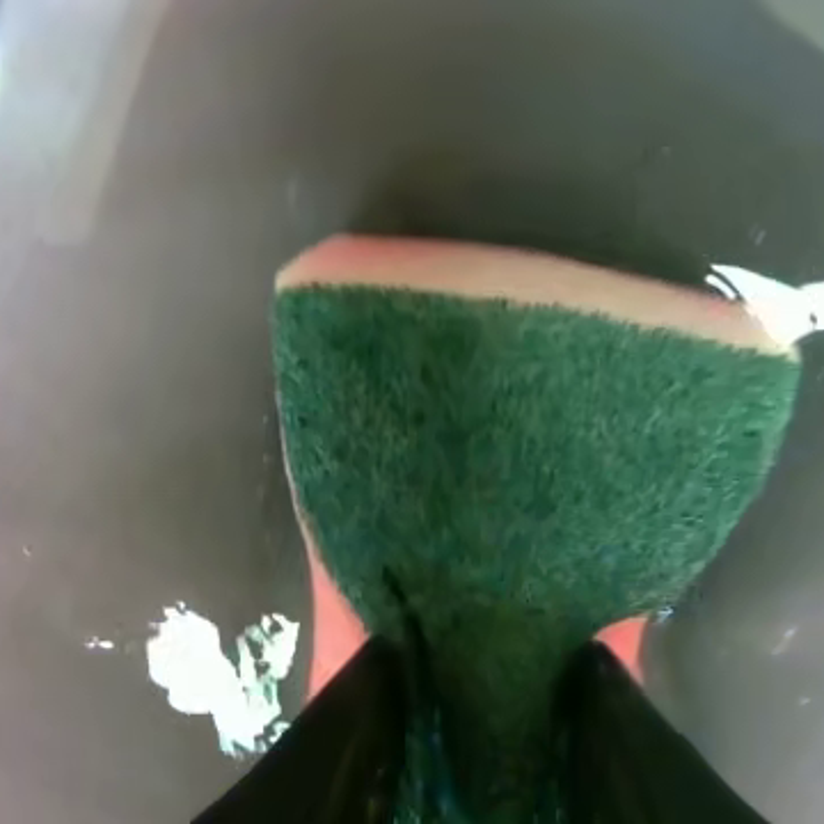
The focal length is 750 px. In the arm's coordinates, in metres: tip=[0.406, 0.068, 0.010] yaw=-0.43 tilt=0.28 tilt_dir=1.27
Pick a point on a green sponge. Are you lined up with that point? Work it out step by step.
Green sponge: pixel (529, 461)
Spot straight below the gripper: (477, 677)
Offset right in the picture ≈ 0.006 m
Offset up in the picture ≈ 0.032 m
Picture right, in the arm's axes = (cos(yaw), sin(yaw)) = (cos(-0.43), sin(-0.43)) = (0.909, -0.417)
Picture up, in the arm's axes = (-sin(yaw), cos(yaw)) = (0.417, 0.909)
Move = offset right × picture right + offset up × picture up = 0.006 × (0.909, -0.417) + 0.032 × (0.417, 0.909) = (0.019, 0.027) m
New position = tip + move = (0.406, 0.068) + (0.019, 0.027) = (0.425, 0.095) m
Length of the move = √(0.019² + 0.027²) = 0.033 m
Lined up (within 0.02 m)? 0.033 ≥ 0.02, so no
